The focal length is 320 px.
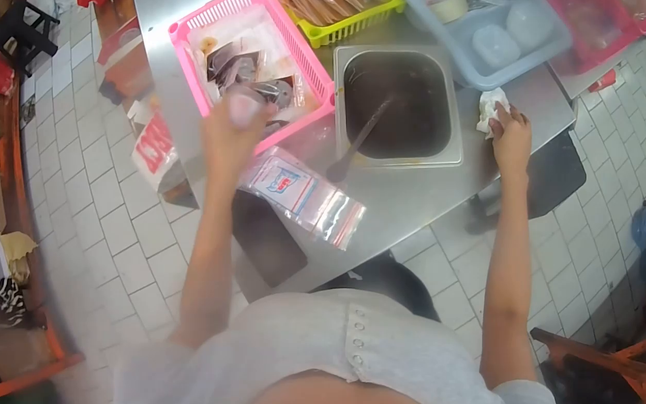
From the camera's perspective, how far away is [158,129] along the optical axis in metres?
0.713

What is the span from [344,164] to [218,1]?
38.3 cm

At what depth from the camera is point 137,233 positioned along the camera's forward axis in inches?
49.27

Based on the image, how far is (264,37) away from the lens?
50.2 cm

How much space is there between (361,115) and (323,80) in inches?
3.18

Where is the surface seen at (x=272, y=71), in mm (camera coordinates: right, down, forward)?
(-87, -215, 492)

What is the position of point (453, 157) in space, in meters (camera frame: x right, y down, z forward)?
(0.165, -0.054, 0.376)

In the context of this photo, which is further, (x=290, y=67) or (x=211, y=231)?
(x=290, y=67)

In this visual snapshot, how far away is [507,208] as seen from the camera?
0.405m

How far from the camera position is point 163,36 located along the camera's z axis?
50.4 centimetres

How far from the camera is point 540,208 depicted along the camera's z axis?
808mm

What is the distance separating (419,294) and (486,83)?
0.393 m

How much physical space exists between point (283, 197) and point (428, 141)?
22.6 cm

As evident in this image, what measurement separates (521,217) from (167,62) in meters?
0.648

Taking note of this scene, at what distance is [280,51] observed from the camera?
1.653 feet

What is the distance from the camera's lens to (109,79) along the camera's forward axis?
681 mm

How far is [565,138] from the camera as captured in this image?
794 mm

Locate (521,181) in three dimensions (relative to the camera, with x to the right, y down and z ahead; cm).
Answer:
(29.1, -2.5, 40.4)

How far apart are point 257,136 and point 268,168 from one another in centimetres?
10.8
